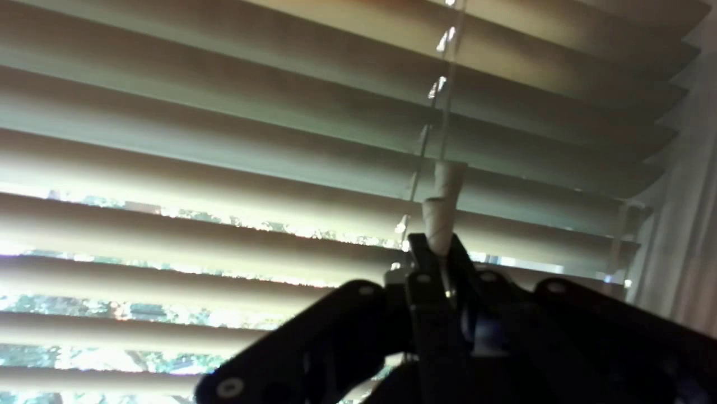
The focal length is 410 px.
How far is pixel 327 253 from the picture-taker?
163 millimetres

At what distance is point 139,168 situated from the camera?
14.0 cm

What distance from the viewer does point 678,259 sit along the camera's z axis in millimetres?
196

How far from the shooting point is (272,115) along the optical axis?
14.9 cm

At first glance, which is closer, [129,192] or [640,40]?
[129,192]

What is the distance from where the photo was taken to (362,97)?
0.507 feet

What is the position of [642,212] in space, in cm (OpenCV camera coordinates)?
(13.4, 0.4, 19.6)

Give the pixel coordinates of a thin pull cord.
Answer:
(446,275)

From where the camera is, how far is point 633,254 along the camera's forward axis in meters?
0.200

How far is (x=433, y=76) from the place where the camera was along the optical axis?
16.1cm

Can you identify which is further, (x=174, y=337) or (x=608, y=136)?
(x=608, y=136)

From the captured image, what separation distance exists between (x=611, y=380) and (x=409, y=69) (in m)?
0.120

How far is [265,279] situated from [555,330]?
0.346 feet

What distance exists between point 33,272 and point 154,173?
5.1 cm

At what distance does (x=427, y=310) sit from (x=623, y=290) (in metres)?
0.151

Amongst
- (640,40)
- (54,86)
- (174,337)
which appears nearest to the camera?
(54,86)

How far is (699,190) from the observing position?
192 mm

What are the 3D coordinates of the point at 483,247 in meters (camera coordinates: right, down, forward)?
(0.054, 0.019, 0.180)
